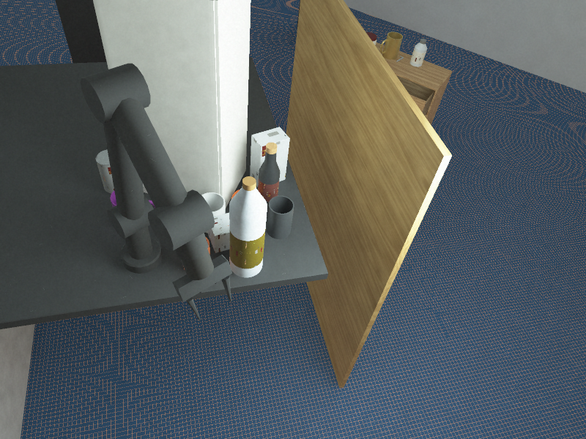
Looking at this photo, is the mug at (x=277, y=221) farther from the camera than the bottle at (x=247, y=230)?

Yep.

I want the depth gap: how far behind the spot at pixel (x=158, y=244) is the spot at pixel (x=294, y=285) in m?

About 1.058 meters.

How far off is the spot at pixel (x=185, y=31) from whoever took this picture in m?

About 0.954 meters.

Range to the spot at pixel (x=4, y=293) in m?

About 1.112 meters.

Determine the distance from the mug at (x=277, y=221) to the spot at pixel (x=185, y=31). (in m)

About 0.527 meters.

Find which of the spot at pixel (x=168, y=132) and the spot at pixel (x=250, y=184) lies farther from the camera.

The spot at pixel (x=168, y=132).

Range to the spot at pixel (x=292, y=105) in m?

About 2.144 meters.

